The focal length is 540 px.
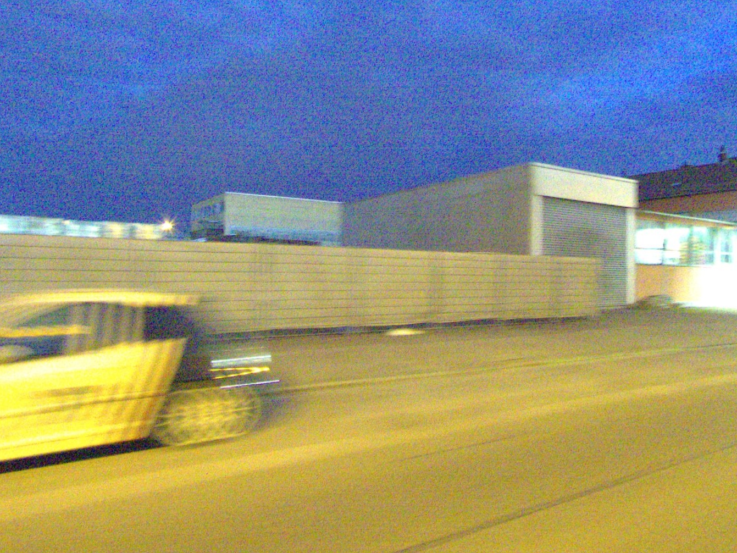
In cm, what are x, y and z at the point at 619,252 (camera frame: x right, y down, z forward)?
(1120, -104, 2457)

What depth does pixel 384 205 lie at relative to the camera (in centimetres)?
2982

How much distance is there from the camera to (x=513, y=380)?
850 cm

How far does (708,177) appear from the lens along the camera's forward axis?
44.4 metres

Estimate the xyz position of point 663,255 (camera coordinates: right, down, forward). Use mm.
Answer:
(14180, -981, 26523)

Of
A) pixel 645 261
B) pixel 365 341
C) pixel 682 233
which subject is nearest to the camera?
pixel 365 341

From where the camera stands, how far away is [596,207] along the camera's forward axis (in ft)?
77.8

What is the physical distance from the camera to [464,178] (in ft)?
79.8

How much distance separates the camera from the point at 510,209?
22167 millimetres

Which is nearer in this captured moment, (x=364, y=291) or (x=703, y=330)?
(x=364, y=291)

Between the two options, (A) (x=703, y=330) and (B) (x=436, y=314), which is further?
(A) (x=703, y=330)

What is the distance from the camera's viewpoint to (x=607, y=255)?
24.0 m

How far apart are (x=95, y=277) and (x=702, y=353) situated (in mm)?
12812

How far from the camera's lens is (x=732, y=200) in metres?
40.3

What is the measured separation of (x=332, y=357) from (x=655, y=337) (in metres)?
9.45

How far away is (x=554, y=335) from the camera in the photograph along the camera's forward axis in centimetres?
1412

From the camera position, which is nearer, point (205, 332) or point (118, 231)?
point (205, 332)

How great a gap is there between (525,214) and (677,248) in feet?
39.7

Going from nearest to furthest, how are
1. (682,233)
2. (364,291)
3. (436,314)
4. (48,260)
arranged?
(48,260), (364,291), (436,314), (682,233)

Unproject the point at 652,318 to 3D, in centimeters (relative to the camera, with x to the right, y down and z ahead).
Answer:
(1020, 142, 1987)

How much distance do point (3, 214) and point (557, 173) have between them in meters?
44.5

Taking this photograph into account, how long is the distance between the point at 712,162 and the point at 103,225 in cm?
5436

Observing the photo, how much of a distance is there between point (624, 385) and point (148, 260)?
343 inches
